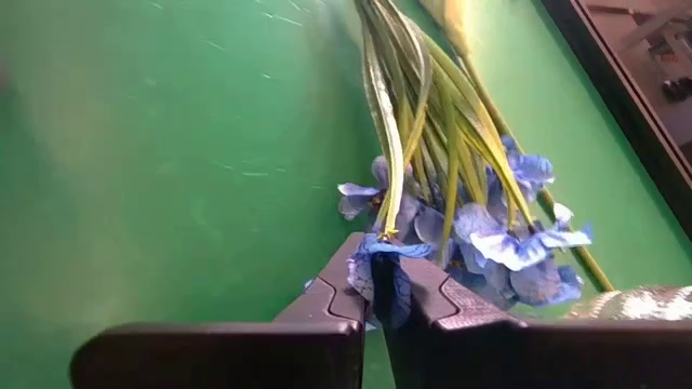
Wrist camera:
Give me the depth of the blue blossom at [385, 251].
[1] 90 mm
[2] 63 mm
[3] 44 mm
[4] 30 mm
[1]
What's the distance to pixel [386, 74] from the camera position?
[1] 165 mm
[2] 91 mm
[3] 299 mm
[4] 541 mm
[1]
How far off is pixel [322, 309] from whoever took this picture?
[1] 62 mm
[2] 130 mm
[1]
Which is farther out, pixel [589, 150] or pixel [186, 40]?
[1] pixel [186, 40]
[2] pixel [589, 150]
[2]
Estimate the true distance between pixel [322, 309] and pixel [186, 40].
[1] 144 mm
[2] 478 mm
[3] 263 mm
[1]
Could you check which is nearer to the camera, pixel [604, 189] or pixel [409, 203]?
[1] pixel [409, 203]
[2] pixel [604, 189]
[1]
